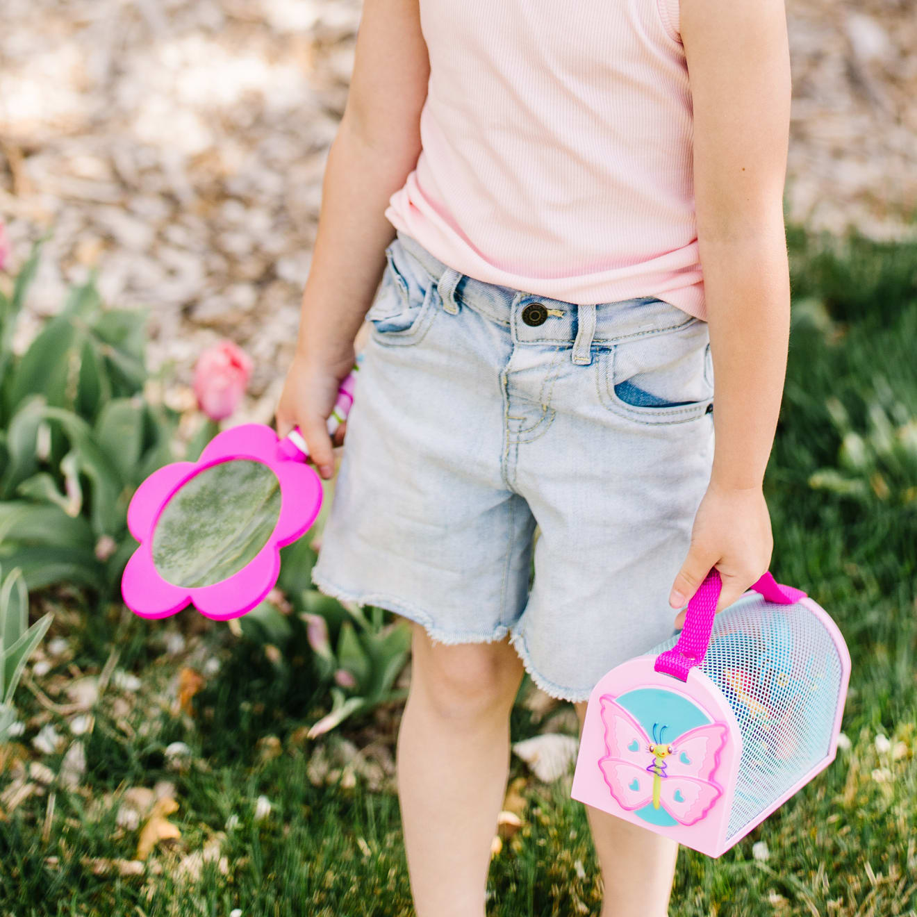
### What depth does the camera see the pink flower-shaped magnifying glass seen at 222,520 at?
102.5 centimetres.

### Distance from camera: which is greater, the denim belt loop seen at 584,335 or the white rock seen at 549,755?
The white rock.

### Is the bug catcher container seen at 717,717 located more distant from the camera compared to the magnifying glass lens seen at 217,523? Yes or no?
No.

